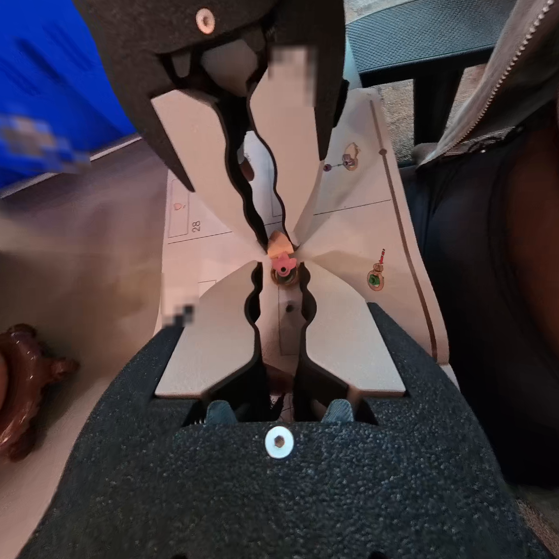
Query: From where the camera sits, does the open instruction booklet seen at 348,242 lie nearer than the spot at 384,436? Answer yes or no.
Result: No
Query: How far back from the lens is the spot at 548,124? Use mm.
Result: Approx. 146 millimeters
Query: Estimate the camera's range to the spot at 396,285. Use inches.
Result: Approx. 5 inches
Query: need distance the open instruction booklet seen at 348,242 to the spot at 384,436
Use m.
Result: Approx. 0.12 meters
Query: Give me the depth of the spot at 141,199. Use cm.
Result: Approx. 20 centimeters
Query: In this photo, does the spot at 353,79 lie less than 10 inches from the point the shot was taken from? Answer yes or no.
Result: Yes
